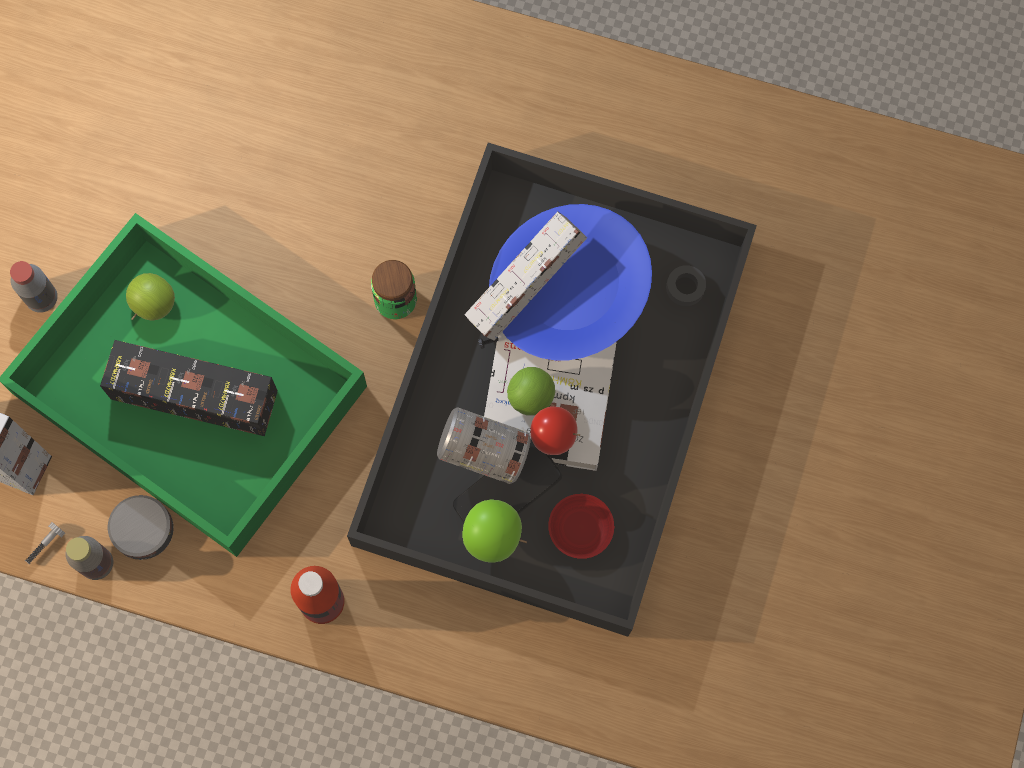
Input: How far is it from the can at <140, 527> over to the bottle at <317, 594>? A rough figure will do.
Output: 0.3 metres
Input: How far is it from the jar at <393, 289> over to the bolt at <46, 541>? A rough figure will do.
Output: 0.6 metres
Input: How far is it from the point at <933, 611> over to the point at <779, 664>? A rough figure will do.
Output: 0.2 metres
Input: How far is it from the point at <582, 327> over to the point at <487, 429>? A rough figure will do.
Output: 0.2 metres
